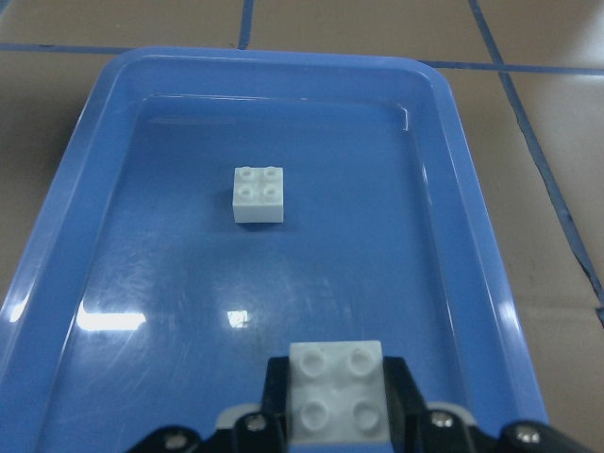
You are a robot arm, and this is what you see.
If the robot picked up the block at (259,186), it would carry it to the tray at (149,307) by moving it to the left in the frame.
In this shot, the vertical image direction of the tray at (149,307) with respect to the block at (259,186) is down.
